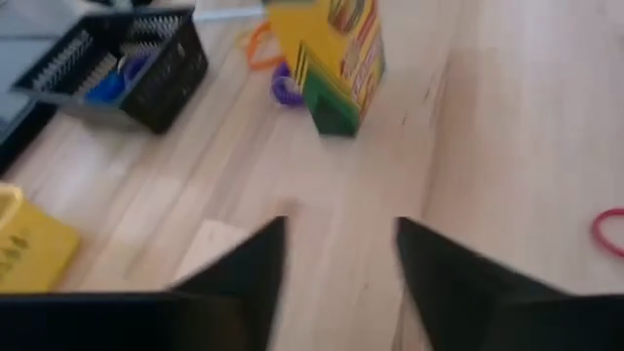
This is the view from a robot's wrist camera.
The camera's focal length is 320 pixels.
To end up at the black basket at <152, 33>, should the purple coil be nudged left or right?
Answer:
left
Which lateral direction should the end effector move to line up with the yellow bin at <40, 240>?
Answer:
left
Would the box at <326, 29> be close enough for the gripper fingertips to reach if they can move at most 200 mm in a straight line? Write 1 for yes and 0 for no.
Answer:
1
